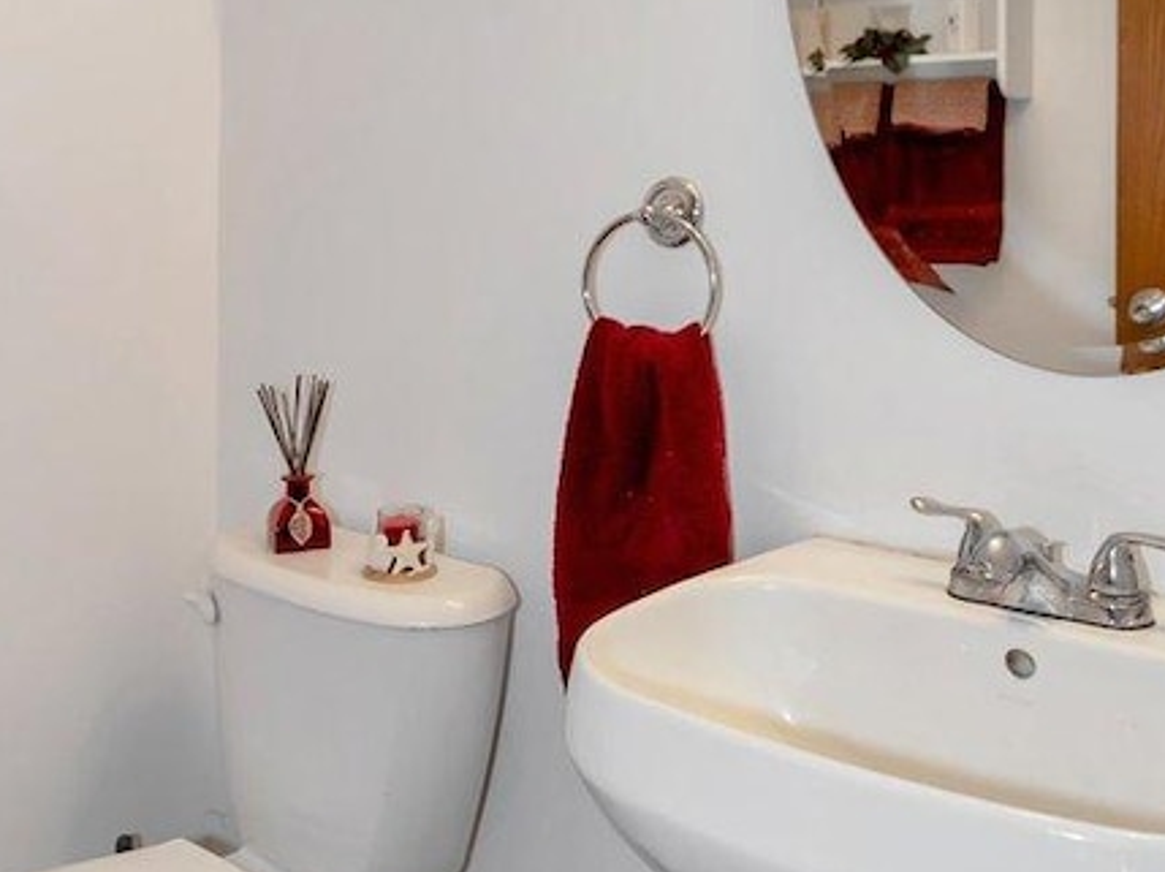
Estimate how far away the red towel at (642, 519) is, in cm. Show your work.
Edges: (698, 324), (565, 679)
Real span: about 36.8 cm
Span in the image = sqrt((698 - 565)^2 + (679 - 324)^2) = 379 px
Focal length: about 1530 px
Distance = focal length * real span / span in the image = 1530 * 36.8 / 379 = 148.6 cm
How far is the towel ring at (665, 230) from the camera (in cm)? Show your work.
Edges: (696, 187), (696, 321)
Real span: about 13.7 cm
Span in the image = 321 - 187 = 134 px
Distance = focal length * real span / span in the image = 1530 * 13.7 / 134 = 156.4 cm
